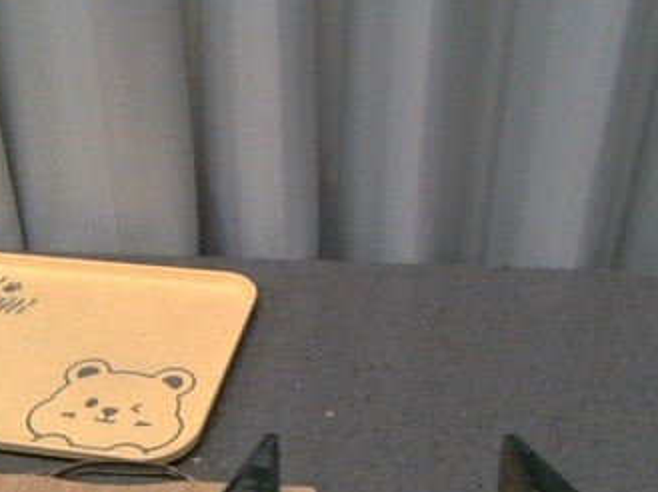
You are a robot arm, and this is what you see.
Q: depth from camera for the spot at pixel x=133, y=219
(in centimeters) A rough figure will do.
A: 71
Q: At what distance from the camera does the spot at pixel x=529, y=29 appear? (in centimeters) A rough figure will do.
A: 66
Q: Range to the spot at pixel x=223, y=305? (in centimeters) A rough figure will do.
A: 66
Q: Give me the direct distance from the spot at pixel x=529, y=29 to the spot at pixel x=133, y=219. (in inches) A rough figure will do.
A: 15
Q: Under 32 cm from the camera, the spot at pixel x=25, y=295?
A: no
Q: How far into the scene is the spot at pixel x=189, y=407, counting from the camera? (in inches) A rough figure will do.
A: 21
